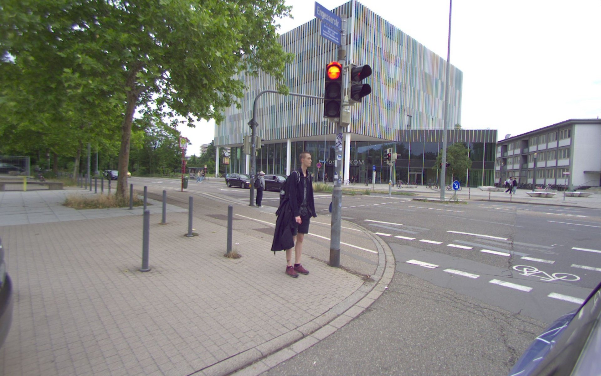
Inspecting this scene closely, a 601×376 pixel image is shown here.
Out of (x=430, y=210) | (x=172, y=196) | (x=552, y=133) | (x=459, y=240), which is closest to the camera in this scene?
(x=459, y=240)

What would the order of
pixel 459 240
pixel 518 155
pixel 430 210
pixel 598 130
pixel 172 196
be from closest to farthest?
pixel 459 240
pixel 430 210
pixel 172 196
pixel 598 130
pixel 518 155

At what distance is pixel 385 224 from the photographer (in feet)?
33.0

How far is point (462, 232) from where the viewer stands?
346 inches

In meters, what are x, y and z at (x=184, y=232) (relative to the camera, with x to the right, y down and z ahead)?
(-2.55, 1.05, 7.06)

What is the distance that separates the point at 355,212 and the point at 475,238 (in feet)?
19.6

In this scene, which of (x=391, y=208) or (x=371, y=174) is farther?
(x=371, y=174)

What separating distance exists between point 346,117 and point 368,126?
48.5 m

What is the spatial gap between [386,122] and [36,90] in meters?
53.3

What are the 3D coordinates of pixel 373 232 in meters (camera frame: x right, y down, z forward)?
(2.17, 1.29, 8.76)

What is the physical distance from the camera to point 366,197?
839 inches

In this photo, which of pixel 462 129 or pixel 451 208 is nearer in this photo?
pixel 451 208

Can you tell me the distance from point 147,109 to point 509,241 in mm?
16568

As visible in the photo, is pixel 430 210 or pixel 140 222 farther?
pixel 430 210

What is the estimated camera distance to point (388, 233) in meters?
8.54

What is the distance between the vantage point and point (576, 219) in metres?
11.8

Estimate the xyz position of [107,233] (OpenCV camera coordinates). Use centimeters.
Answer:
(-402, 101, 663)

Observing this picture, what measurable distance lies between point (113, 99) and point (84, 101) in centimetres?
74

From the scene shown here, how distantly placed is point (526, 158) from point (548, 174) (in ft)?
36.5

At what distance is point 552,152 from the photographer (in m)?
57.0

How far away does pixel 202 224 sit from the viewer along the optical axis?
316 inches

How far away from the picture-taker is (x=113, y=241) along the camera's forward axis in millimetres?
6074

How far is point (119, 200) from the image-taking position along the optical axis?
11286 mm
